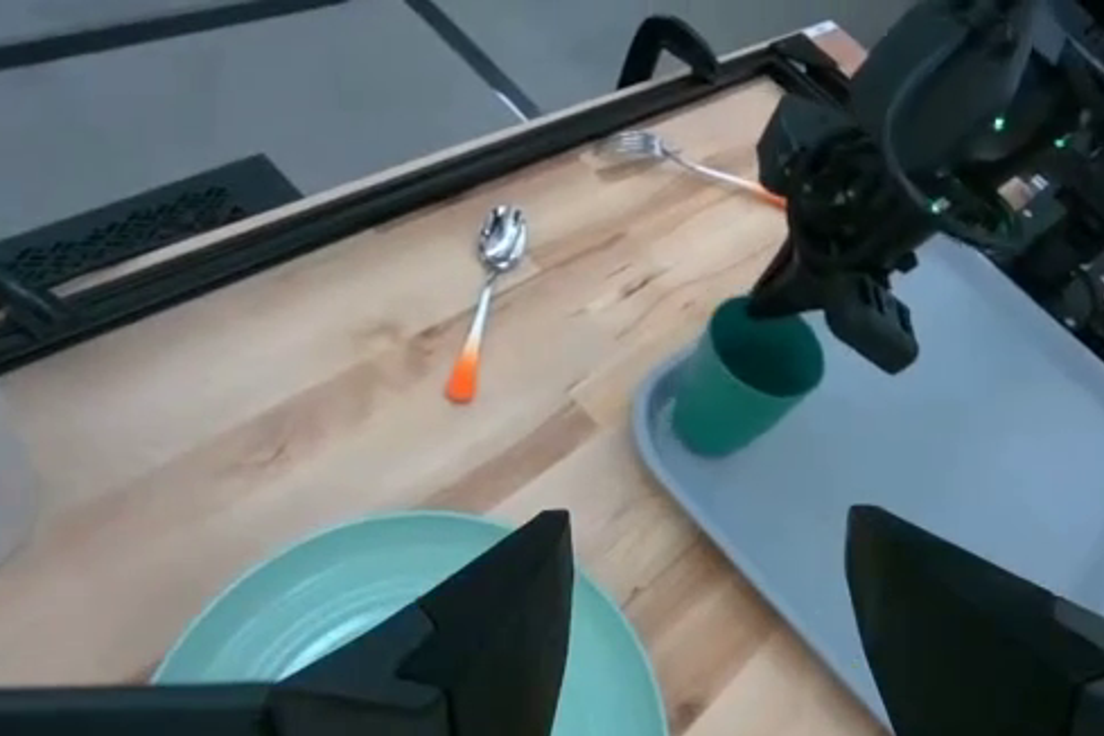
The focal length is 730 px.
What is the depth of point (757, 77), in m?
0.803
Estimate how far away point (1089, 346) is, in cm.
72.7
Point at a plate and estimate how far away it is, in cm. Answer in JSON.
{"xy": [314, 597], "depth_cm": 37.9}
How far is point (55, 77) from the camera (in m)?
1.534
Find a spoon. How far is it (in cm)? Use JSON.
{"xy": [506, 229], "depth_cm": 55.2}
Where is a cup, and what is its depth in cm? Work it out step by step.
Pixel: (782, 357)
Edges: (700, 339), (780, 419)
Span in the image = sqrt((780 - 700)^2 + (419 - 339)^2) = 113 px
Physical span: about 6.9 cm
Distance = focal length * physical span / span in the image = 730 * 6.9 / 113 = 44.6 cm
